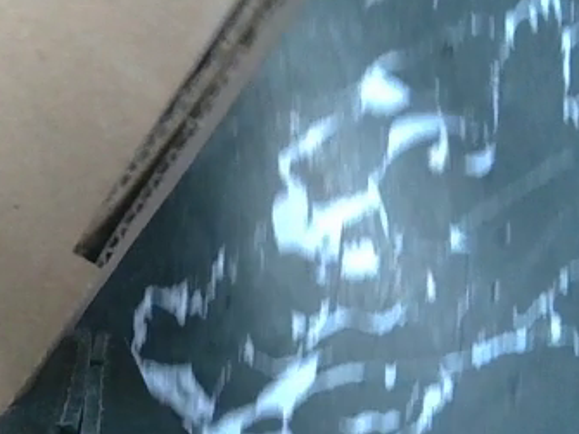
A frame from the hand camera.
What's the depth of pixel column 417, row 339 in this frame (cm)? 16.5
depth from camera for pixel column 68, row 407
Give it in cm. 9.6
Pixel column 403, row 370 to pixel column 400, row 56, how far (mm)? 65
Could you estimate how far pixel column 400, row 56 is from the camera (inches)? 6.2
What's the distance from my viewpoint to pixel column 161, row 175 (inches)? 6.1
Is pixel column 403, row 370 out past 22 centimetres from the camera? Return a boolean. False
